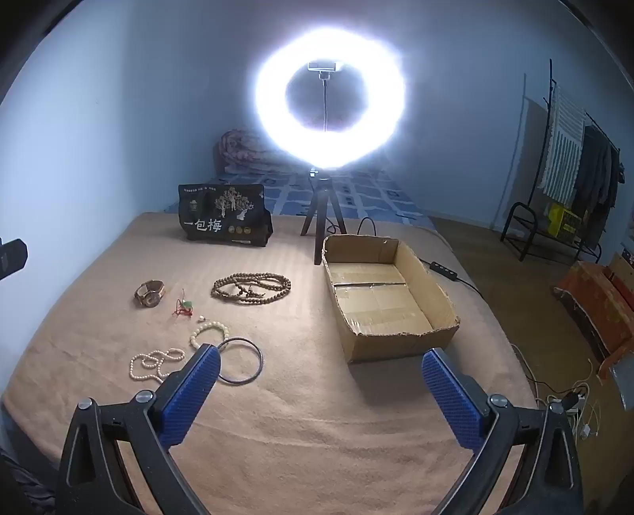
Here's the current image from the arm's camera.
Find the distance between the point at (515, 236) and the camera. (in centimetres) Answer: about 177.8 cm
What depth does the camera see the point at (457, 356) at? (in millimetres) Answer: about 332 mm
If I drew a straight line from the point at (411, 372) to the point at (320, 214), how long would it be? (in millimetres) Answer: about 356 mm
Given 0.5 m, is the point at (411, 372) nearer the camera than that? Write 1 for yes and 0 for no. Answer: 1
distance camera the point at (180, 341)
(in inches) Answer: about 12.6 in
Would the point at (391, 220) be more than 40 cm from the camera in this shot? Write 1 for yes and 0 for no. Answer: 1
